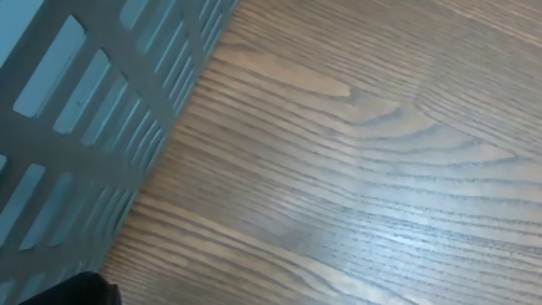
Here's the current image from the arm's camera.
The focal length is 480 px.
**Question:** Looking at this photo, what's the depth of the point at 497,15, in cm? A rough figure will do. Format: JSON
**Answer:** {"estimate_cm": 35}

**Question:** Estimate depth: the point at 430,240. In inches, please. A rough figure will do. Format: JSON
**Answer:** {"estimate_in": 13}

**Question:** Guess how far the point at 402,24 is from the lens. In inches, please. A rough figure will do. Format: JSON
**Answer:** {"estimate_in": 14}

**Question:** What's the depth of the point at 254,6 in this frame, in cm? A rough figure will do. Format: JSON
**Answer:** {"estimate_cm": 35}

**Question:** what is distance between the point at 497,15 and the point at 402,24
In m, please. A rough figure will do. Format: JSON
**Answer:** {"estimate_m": 0.08}

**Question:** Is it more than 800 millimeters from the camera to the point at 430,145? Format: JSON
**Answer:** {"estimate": false}

